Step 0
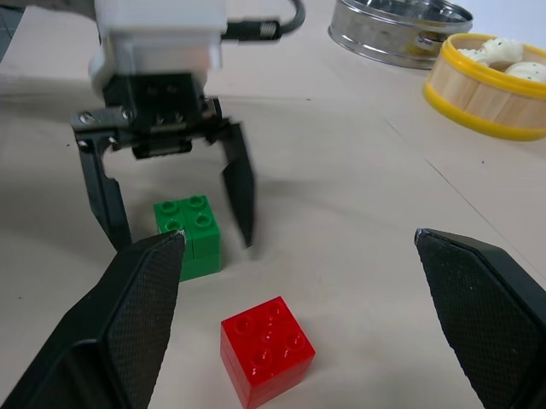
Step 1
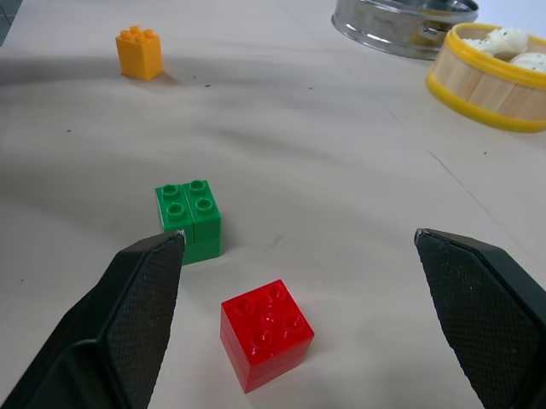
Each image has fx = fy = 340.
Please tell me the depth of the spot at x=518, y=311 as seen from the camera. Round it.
0.06 m

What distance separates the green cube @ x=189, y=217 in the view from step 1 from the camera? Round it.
0.18 m

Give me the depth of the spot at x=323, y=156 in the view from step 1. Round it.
0.29 m

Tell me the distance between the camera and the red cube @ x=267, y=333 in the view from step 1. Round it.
0.13 m

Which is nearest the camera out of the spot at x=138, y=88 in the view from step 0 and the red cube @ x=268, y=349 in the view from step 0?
the red cube @ x=268, y=349 in the view from step 0

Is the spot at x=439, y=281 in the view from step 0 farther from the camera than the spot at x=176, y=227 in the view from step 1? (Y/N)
N

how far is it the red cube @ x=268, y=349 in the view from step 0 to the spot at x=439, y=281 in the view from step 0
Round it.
0.07 m

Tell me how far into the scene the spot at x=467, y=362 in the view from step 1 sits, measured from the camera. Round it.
0.08 m

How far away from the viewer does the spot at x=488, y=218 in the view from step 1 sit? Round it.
0.26 m

